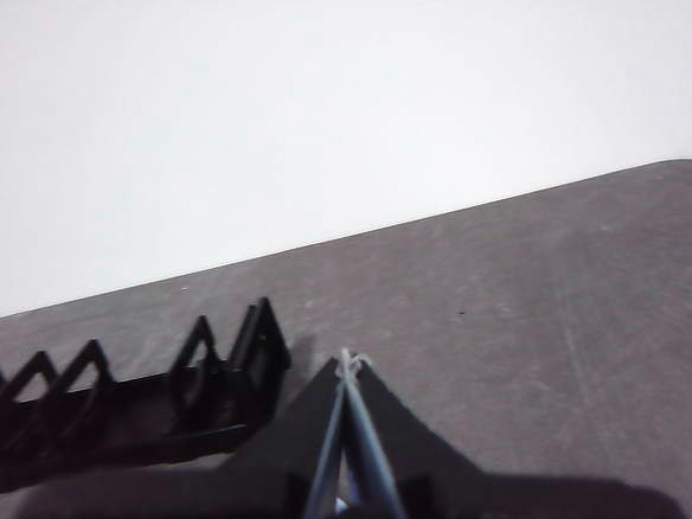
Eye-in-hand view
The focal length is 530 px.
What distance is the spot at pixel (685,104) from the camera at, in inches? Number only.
27.8
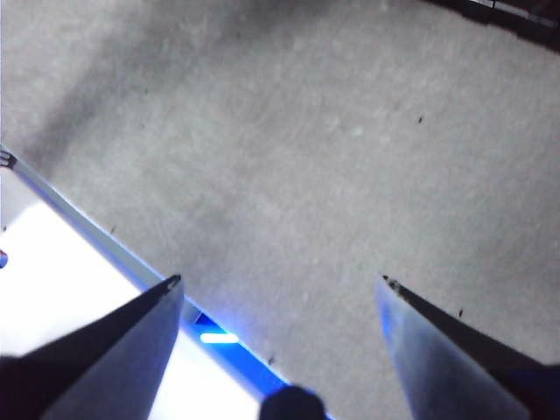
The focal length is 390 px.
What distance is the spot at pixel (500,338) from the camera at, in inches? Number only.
11.9
